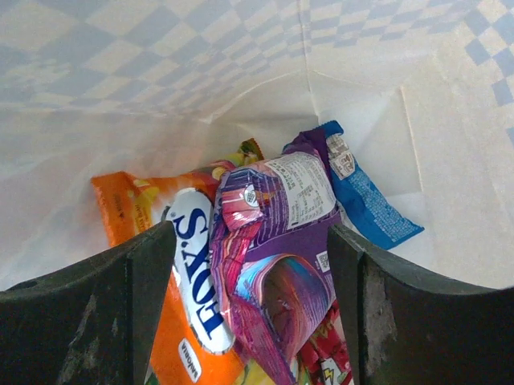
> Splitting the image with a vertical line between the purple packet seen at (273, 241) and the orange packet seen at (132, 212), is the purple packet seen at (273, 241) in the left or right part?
right
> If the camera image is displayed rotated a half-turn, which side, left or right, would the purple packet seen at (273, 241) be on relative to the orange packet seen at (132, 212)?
left
